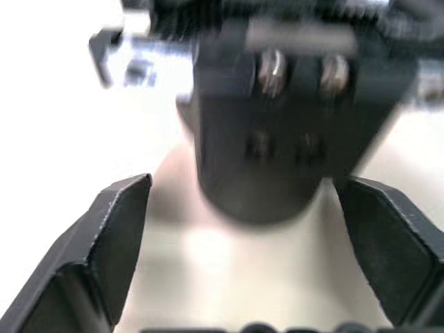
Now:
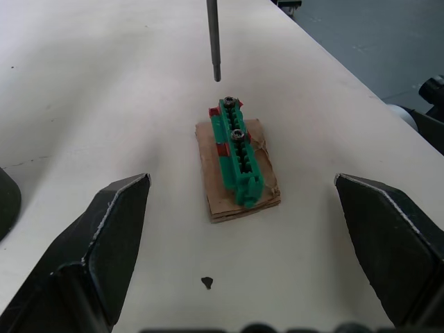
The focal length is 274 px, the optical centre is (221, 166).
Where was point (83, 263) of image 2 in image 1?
on the gripper
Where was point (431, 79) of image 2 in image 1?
out of view
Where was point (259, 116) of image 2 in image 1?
out of view
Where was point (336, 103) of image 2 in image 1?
out of view
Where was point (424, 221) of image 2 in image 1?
on the gripper
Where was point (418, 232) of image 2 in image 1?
on the gripper
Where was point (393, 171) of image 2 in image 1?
out of view
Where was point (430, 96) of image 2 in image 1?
out of view
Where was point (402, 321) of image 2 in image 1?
on the gripper
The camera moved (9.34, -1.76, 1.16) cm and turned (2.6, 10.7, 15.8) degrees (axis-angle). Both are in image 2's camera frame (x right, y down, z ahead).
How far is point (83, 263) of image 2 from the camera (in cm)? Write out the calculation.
Match in image 1: it moves with the camera, so can't triangulate
Depth ≈ 5.6 cm
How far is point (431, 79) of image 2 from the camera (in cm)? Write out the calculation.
Match in image 1: out of view, so can't triangulate
Depth ≈ 42.6 cm
